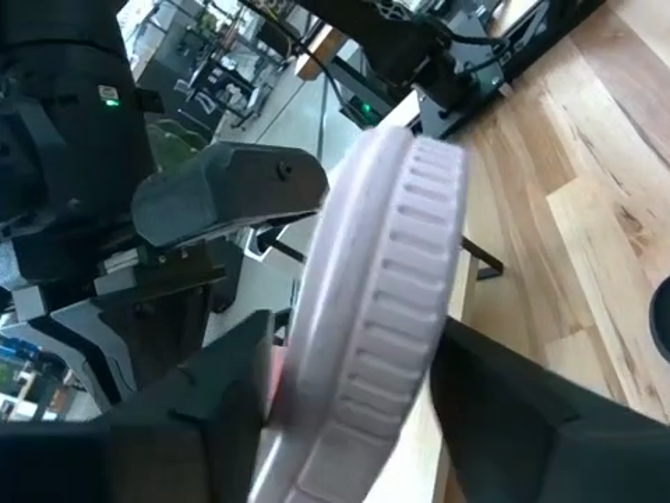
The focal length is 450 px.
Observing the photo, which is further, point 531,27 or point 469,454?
point 531,27

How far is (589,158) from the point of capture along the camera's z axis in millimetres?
429

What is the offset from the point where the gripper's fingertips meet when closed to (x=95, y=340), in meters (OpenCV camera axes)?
(-0.088, 0.011, 0.043)

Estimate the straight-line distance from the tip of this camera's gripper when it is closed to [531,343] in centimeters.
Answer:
33.1

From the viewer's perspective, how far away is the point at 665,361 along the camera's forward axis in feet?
1.007

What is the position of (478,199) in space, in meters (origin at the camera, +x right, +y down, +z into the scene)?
(0.165, -0.061, 0.533)

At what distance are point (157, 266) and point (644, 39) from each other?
0.500 meters

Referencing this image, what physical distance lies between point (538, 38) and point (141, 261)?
21.92 inches

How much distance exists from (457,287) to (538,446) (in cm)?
37.8

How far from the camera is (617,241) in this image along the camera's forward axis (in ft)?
1.217

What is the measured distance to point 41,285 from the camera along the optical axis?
0.507ft

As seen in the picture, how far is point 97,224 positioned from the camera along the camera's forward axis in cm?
14.8

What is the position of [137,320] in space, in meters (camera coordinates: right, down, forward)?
(-0.068, 0.024, 0.153)

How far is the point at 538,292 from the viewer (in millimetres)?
410

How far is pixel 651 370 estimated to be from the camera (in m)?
0.311

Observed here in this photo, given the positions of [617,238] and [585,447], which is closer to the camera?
[585,447]

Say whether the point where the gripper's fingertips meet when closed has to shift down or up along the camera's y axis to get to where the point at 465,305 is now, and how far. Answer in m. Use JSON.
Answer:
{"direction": "down", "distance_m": 0.029}

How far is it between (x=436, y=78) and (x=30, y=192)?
0.549 m

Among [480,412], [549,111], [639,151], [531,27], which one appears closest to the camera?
[480,412]

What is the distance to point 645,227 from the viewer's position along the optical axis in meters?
0.358

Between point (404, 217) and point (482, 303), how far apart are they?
40.3 centimetres

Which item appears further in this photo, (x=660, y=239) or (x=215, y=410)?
(x=660, y=239)

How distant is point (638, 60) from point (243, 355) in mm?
504

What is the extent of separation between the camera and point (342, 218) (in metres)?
0.081

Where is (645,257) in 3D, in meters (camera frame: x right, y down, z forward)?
(0.232, 0.005, 0.347)

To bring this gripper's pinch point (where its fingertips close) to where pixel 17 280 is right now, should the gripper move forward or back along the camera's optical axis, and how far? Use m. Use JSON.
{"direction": "forward", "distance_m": 0.041}

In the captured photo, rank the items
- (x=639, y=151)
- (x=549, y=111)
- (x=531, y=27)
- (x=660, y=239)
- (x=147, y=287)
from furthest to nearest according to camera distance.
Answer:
(x=531, y=27), (x=549, y=111), (x=639, y=151), (x=660, y=239), (x=147, y=287)
